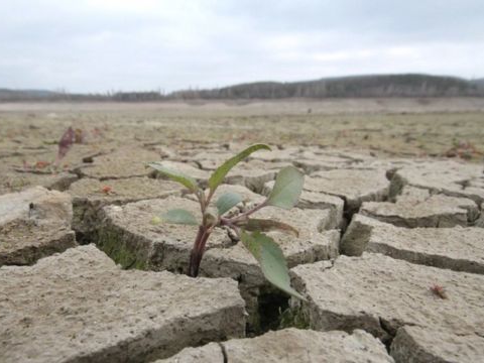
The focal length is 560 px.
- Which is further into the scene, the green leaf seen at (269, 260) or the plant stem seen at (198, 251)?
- the plant stem
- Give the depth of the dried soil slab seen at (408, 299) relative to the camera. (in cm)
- approximately 30.9 cm
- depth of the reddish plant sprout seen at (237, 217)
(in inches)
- approximately 12.4 in
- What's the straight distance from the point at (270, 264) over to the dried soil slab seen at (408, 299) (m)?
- approximately 0.088 m
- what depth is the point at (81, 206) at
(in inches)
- approximately 19.1 in
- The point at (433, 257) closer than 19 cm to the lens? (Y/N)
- N
